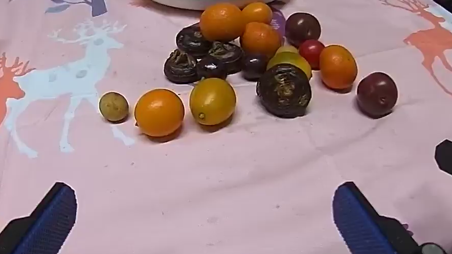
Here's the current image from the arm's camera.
Which image half, right or left, should the arm drop a lid in so it is on the other side from the orange seen at 158,111? -> Right.
If the camera had to face the orange seen at 158,111 squarely, which way would it rotate, left or right? -> Left.
